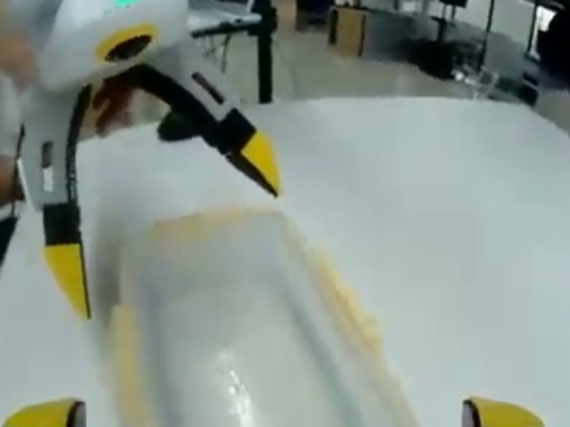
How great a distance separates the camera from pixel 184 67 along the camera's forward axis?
0.185m

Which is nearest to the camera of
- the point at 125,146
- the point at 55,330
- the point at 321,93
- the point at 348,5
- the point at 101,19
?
the point at 101,19

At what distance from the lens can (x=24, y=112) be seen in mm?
134

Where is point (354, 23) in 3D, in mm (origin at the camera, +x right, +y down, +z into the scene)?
(922, -2515, 3891)

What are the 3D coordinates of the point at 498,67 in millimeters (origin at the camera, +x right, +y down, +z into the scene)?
(1818, -1284, 2288)

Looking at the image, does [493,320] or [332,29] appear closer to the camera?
[493,320]

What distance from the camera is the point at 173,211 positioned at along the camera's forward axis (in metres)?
0.334

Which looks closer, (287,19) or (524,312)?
(524,312)

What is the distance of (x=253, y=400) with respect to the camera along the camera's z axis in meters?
0.185

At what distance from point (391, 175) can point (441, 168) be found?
0.088 metres

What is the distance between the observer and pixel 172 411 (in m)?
0.174

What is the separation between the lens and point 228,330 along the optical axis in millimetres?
226

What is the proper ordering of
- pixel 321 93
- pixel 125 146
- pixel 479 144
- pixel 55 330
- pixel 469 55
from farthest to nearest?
pixel 469 55, pixel 321 93, pixel 479 144, pixel 125 146, pixel 55 330

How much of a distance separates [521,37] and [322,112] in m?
4.866

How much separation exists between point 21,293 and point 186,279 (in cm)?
16.4

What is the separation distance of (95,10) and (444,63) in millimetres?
4752

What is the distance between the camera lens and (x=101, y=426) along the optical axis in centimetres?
15.9

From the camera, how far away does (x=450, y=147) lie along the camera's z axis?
0.493m

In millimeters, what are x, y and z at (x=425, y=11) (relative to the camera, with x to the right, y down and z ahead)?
(2064, -3013, 4058)

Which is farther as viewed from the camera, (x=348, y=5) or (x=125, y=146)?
(x=348, y=5)

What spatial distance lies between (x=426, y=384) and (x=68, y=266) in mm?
236

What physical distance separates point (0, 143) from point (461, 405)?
85.5 cm

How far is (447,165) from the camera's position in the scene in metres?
0.441
